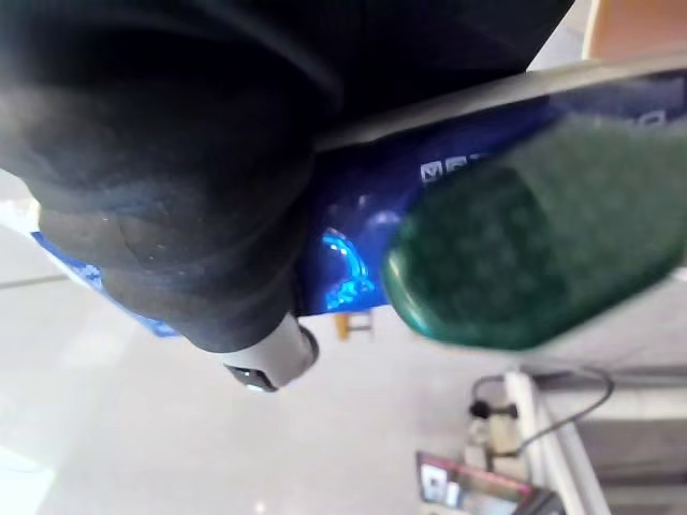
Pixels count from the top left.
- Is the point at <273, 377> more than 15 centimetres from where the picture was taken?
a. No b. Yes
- a
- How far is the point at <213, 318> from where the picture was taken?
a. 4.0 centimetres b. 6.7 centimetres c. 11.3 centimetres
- b
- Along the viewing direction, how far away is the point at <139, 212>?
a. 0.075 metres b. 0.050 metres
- b
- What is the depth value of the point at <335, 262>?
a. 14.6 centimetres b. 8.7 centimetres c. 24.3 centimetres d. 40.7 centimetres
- b
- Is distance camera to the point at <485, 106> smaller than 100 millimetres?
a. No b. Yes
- b
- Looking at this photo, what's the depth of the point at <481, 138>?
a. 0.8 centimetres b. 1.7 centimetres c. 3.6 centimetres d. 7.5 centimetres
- d
